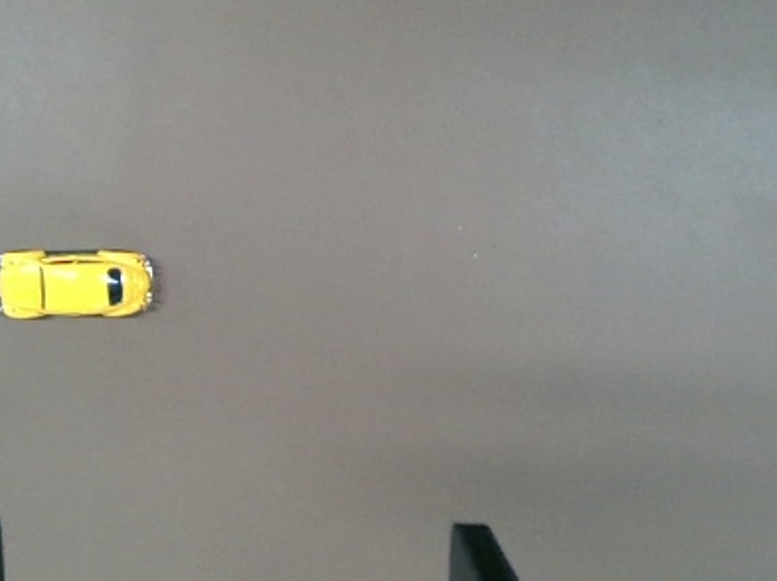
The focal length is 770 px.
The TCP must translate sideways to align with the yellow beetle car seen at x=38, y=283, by 15 centimetres to the left.
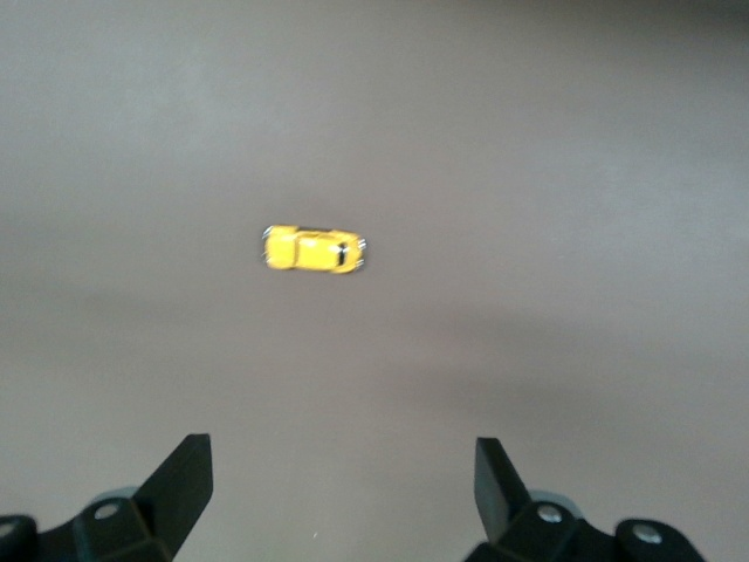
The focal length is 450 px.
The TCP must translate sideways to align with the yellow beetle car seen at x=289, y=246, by 8 centimetres to the left.
